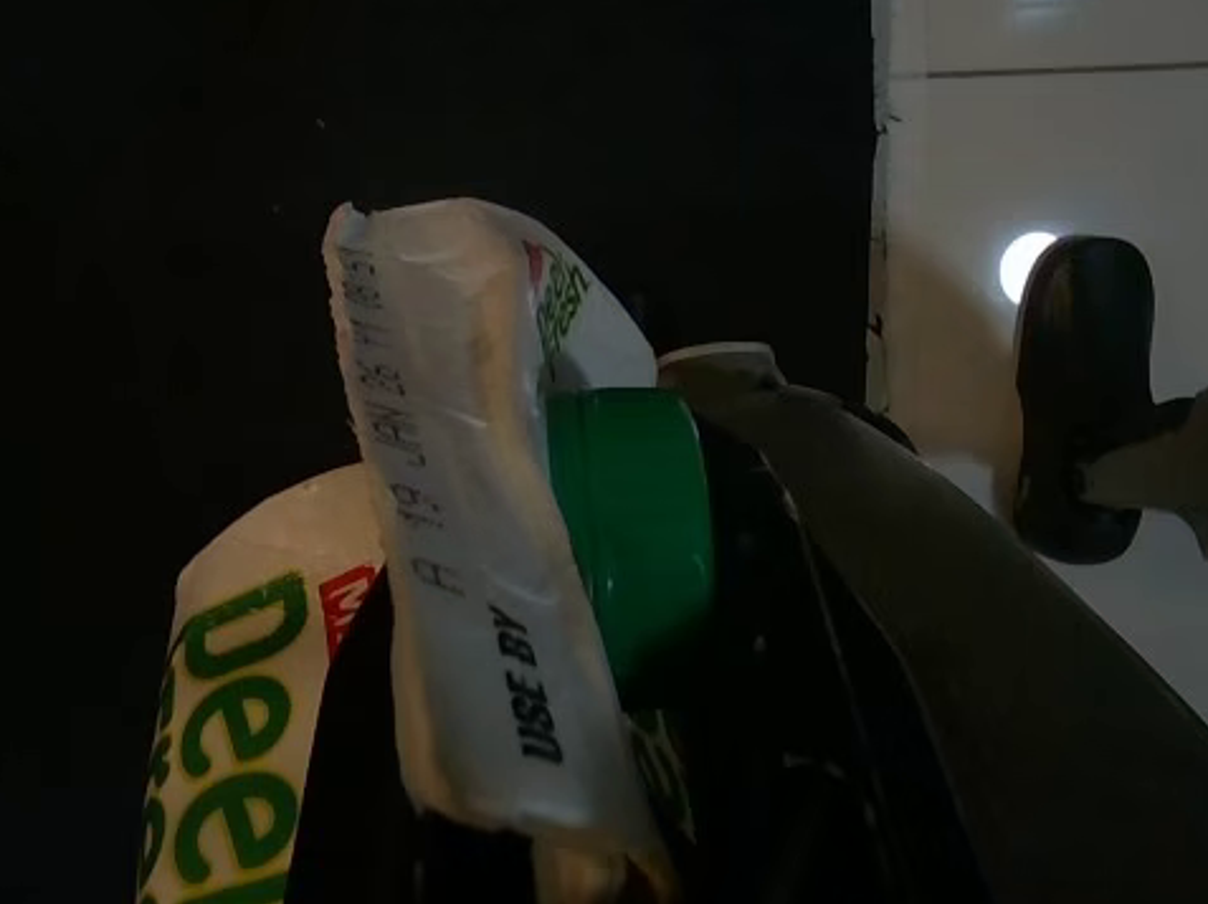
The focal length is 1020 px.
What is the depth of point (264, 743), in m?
0.123
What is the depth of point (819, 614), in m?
0.074
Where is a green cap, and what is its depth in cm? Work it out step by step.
Location: (629, 517)
Edge pixels: (615, 388), (661, 686)
Size in pixels = sqrt((661 - 615)**2 + (686 - 388)**2) = 302 px
True size ~ 2.5 cm
Depth = focal length * true size / size in pixels = 1020 * 2.5 / 302 = 8.4 cm
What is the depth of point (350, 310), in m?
0.081
